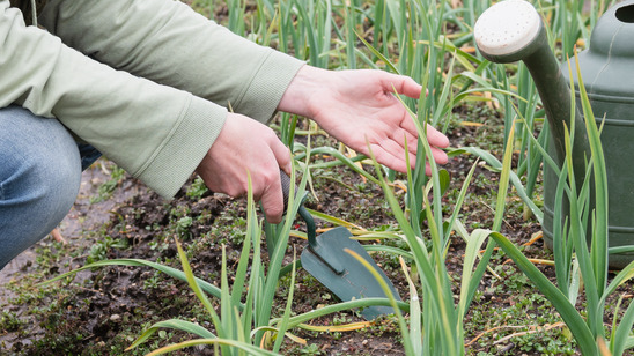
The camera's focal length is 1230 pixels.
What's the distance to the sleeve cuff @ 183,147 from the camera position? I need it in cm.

approximately 126.7 centimetres

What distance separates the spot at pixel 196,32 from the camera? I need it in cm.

approximately 144.1 centimetres

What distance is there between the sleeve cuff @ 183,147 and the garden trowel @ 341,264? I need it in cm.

approximately 25.5 centimetres

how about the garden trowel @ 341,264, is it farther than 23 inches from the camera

yes

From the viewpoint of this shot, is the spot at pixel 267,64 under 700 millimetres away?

no

